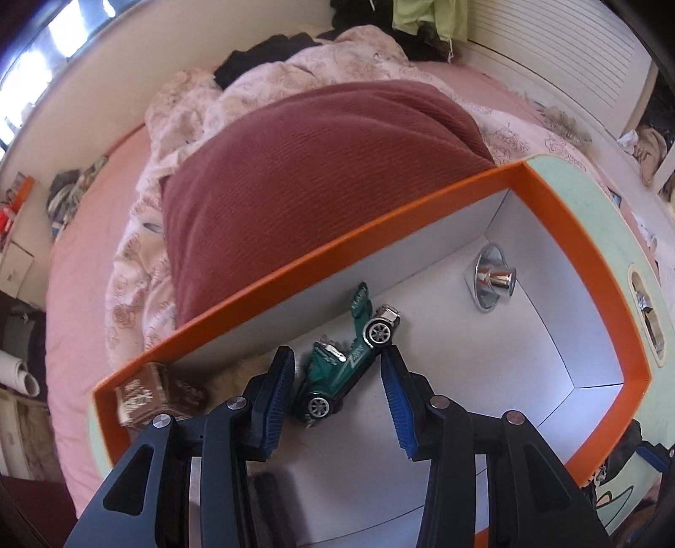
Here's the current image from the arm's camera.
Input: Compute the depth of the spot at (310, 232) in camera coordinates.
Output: 14.5 cm
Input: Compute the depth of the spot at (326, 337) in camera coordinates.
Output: 13.3 cm
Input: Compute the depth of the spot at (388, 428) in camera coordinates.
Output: 11.8 cm
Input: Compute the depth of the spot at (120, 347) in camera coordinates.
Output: 23.0 cm
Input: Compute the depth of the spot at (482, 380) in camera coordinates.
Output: 11.6 cm
